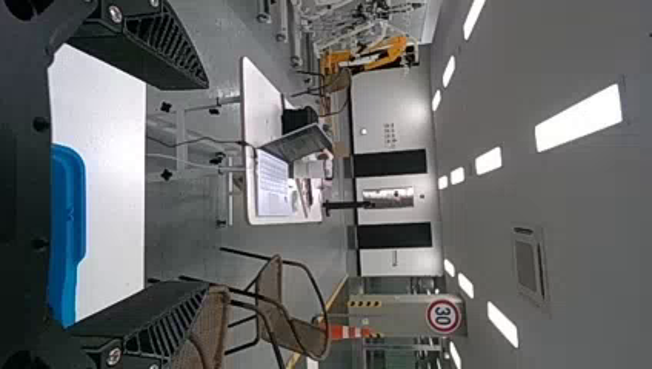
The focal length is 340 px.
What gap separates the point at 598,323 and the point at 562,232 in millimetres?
787

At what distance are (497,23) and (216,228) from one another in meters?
4.34

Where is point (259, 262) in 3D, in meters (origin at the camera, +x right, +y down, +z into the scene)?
(-0.618, 0.684, 2.882)

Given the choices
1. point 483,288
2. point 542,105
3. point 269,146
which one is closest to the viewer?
point 269,146

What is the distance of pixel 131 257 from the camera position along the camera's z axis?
522 millimetres

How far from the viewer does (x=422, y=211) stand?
801.6cm

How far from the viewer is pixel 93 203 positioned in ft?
1.51

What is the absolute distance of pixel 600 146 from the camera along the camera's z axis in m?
2.45

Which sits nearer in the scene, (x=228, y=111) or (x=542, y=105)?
(x=228, y=111)

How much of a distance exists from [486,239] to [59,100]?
5567 millimetres

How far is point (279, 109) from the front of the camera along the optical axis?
4.990 ft

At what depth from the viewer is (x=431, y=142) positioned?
26.229 ft

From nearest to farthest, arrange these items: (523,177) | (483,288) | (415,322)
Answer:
1. (523,177)
2. (483,288)
3. (415,322)

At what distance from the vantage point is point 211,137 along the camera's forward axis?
7.428 ft

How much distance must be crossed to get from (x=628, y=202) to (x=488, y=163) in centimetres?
276.2

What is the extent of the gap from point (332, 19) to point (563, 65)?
3.38m

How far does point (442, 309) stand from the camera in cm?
435.0

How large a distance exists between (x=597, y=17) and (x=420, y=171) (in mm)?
5635

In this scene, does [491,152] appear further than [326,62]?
No

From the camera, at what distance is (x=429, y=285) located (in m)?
7.93

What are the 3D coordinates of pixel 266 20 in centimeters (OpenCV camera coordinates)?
(-64.8, -164.9, 336.8)

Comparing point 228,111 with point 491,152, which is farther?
point 491,152

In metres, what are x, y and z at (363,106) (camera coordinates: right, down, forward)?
(0.816, -1.888, 8.263)
